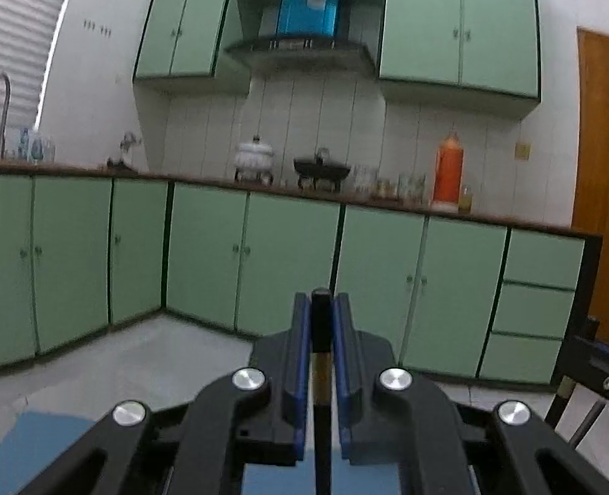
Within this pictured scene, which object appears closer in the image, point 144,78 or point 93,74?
point 93,74

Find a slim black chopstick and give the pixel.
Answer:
[321, 489]

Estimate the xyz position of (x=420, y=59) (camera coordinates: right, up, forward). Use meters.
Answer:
(0.538, 0.872, 1.584)

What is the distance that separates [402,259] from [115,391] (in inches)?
50.95

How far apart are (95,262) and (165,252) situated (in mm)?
526

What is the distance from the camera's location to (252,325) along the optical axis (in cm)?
191.8

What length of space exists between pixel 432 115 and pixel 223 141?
1354 mm

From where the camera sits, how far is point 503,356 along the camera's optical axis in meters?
1.529

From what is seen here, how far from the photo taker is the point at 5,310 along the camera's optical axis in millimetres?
1078

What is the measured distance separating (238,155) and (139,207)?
0.609 metres

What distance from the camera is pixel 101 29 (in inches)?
70.08

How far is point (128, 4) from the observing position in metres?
1.900

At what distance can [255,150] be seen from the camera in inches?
79.61

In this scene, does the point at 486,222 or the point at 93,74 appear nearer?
the point at 486,222

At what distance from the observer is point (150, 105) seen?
237.3 cm

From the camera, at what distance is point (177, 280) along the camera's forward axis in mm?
2040

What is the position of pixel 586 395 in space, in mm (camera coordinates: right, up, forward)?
(1378, -779, 1434)

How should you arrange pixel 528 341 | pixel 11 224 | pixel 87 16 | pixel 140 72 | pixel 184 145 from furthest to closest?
pixel 184 145, pixel 140 72, pixel 87 16, pixel 528 341, pixel 11 224
